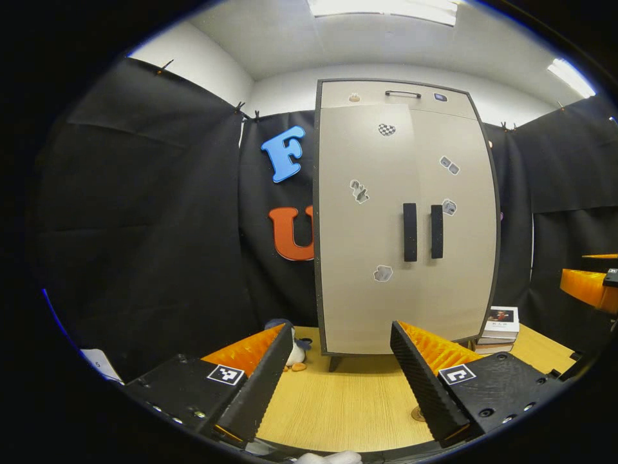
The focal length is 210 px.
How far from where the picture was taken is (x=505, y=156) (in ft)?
2.422

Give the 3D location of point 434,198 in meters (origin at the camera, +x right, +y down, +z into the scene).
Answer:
(0.291, -0.093, 0.410)

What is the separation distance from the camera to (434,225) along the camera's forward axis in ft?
1.335

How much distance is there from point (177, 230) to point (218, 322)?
0.514 metres

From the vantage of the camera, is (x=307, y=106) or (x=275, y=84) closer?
(x=307, y=106)

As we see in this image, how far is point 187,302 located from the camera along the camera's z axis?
727 mm

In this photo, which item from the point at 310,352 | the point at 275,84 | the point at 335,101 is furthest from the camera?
the point at 275,84

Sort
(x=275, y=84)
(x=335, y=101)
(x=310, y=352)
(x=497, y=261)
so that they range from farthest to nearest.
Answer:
(x=275, y=84) > (x=310, y=352) > (x=335, y=101) > (x=497, y=261)

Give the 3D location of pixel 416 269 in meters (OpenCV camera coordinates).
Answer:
(0.250, 0.100, 0.427)

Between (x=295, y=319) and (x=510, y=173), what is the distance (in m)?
1.609

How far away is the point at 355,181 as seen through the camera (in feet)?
1.498

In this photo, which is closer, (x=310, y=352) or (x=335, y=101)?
(x=335, y=101)

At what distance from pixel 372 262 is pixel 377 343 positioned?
26.1cm

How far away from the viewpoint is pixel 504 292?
74.1cm

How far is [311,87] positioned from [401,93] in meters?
1.082

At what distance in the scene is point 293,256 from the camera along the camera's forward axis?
1025mm

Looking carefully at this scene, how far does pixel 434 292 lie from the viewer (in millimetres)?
415

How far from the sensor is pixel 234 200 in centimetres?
100.2

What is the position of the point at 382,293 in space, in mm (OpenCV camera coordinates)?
(172, 169, 449)

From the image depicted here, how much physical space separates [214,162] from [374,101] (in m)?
0.765

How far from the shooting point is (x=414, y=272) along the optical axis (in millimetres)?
429

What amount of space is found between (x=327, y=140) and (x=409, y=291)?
0.473m

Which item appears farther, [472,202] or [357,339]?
[357,339]
